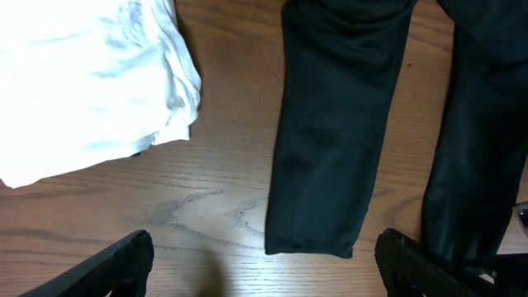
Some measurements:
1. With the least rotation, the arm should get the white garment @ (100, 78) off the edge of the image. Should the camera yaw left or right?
Right.
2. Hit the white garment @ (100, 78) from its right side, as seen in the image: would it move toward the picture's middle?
No.
